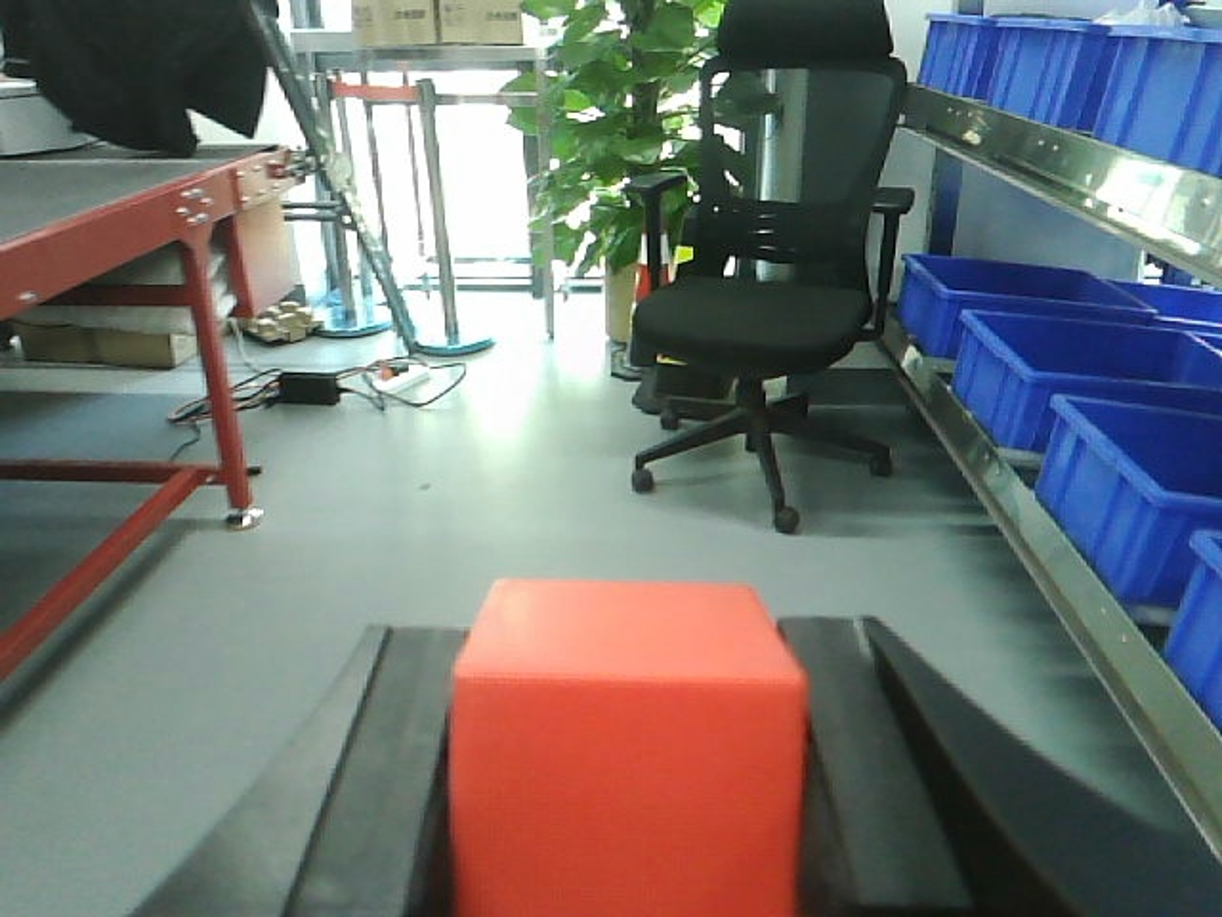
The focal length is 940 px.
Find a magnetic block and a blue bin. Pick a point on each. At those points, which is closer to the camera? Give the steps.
Magnetic block: pixel (631, 715), depth ≈ 8.2 cm
Blue bin: pixel (1131, 476), depth ≈ 119.1 cm
Comparison: 8.2 < 119.1
Answer: magnetic block
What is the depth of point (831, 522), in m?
2.075
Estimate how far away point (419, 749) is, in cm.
8.4
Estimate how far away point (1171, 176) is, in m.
1.058
